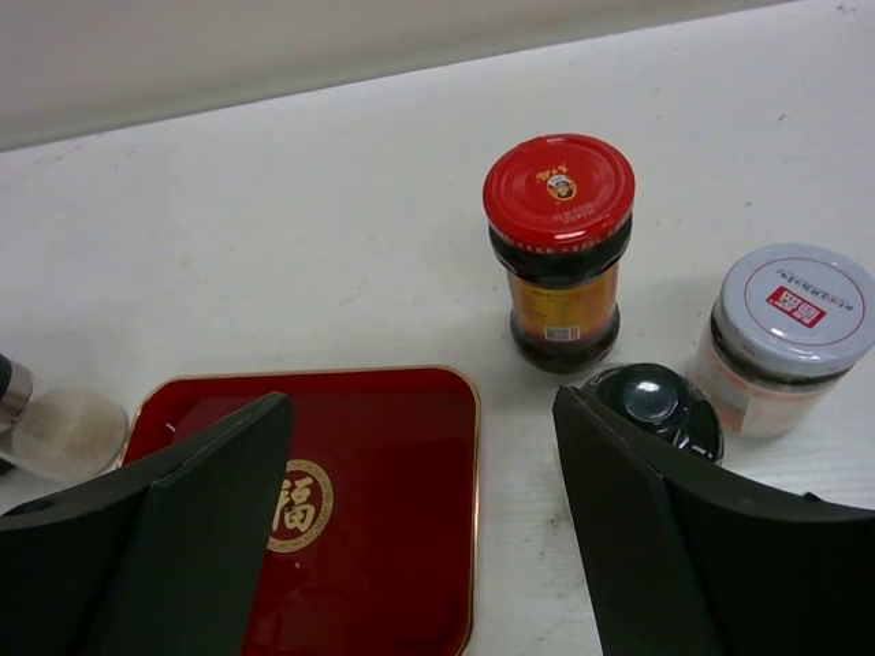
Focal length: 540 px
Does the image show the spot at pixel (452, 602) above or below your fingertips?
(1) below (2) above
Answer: 1
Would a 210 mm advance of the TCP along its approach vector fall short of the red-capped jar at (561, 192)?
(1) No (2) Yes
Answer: 1
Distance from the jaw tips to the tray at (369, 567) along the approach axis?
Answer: 11 mm
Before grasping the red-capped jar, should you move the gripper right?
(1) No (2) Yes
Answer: 2
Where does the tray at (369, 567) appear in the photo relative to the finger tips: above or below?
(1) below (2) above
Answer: 1
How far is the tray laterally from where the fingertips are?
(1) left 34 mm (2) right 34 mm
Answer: 1
